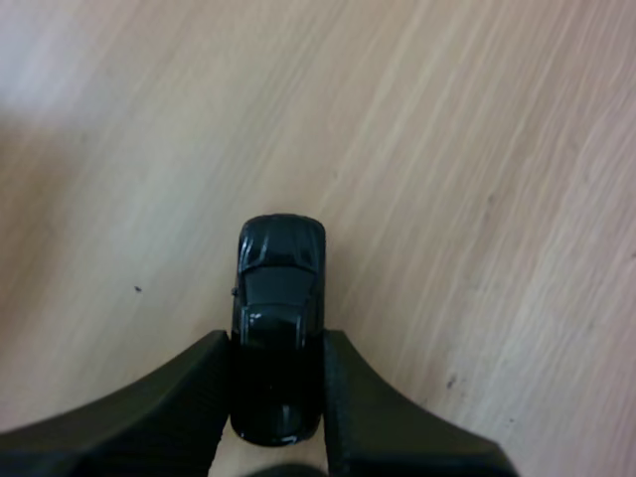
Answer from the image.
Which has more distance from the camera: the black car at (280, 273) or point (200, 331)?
Point (200, 331)

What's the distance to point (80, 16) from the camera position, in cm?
About 15.8cm

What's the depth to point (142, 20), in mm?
About 157mm

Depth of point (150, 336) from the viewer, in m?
About 0.137m

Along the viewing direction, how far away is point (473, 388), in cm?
About 13.2cm

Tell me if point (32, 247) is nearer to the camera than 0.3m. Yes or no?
Yes

